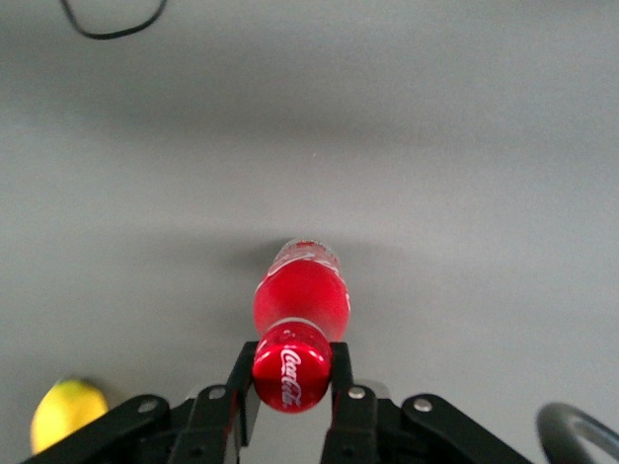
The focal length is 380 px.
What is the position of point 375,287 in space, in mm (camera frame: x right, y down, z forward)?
(62, 52, 354)

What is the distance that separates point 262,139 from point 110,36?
0.160 m

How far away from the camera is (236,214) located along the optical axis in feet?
1.149

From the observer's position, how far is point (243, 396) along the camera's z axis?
11.8 cm

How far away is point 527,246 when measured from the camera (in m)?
0.344

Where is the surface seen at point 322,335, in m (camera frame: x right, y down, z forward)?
(0.004, 0.036, 0.133)

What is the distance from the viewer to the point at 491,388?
1.193ft

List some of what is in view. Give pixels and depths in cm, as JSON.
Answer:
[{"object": "coke bottle", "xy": [299, 327], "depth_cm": 13.0}]

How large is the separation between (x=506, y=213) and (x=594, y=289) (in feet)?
0.367

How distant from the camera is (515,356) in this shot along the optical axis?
358 millimetres

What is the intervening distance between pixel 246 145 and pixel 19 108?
0.686 ft

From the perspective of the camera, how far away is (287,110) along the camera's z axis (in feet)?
1.104

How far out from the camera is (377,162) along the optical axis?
340 mm

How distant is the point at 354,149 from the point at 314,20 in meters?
0.116

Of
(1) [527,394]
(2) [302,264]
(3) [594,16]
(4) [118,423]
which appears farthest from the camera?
(1) [527,394]

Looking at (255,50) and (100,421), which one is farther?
(255,50)

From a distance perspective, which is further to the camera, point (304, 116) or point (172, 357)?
point (172, 357)

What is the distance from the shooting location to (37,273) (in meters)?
0.365
